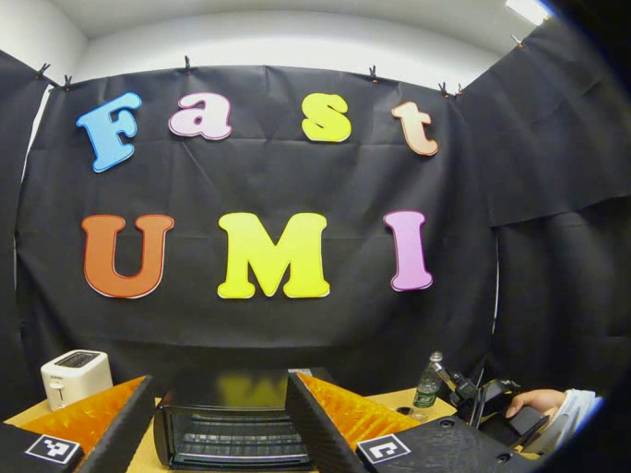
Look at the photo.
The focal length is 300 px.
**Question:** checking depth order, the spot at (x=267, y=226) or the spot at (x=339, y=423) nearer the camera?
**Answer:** The spot at (x=339, y=423).

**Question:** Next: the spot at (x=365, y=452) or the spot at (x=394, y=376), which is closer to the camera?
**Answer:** The spot at (x=365, y=452).

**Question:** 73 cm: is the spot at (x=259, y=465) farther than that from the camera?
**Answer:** No.

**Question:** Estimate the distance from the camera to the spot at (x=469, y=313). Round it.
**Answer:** 97 cm.

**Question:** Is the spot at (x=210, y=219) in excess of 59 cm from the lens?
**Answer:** Yes.

